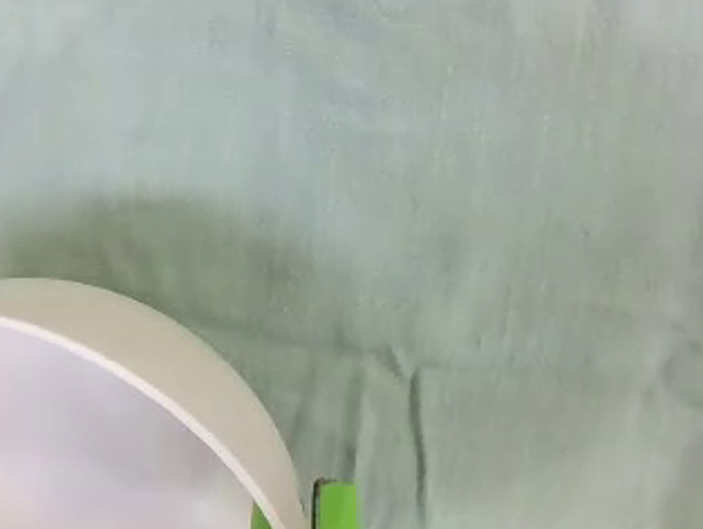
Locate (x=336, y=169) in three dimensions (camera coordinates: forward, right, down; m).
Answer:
(0.168, -0.003, -0.020)

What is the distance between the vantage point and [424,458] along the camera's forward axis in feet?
0.62

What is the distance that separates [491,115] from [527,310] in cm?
4.4

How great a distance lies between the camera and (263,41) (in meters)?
0.16

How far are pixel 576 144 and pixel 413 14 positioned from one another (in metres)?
0.04

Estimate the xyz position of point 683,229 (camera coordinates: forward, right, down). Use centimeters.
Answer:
(16.6, 7.2, -0.8)

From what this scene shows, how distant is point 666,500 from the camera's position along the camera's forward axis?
0.19 m

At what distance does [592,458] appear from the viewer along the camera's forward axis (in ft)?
0.61

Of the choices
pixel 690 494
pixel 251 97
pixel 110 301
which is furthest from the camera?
pixel 690 494

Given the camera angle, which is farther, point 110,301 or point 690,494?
point 690,494

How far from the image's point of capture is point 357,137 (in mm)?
165

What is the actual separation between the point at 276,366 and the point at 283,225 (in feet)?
0.11

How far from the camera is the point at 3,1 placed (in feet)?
0.53

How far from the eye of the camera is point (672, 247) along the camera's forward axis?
0.17 metres

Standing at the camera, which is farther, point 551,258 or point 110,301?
point 551,258

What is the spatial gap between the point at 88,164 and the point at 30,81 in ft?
0.08

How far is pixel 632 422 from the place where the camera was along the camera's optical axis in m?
0.18

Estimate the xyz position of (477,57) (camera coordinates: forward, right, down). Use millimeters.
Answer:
(157, 25, -41)

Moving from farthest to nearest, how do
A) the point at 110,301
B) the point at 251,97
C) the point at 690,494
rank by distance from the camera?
the point at 690,494, the point at 251,97, the point at 110,301

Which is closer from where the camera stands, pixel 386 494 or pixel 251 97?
pixel 251 97

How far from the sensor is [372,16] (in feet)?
0.51

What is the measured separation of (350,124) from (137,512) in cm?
9.6
